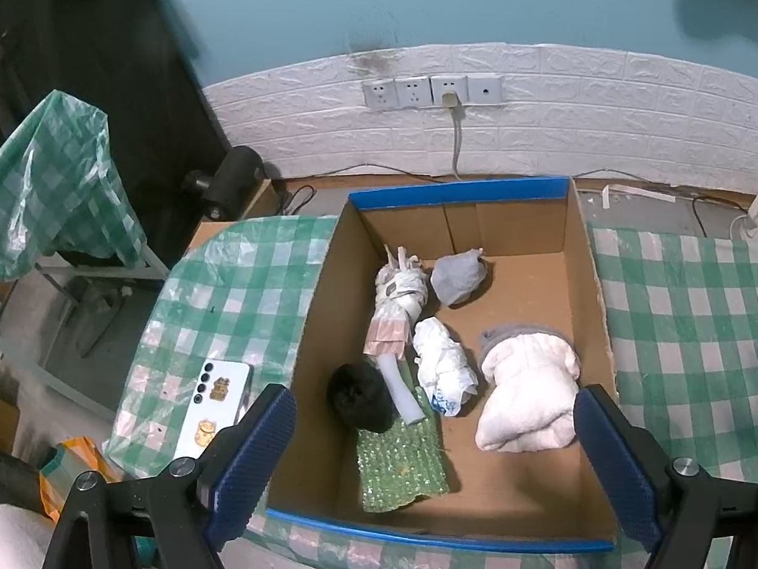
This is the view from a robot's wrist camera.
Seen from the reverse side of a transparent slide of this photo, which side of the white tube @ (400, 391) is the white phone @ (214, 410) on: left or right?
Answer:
right
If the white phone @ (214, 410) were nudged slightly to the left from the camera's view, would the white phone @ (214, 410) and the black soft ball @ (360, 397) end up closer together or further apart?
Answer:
further apart
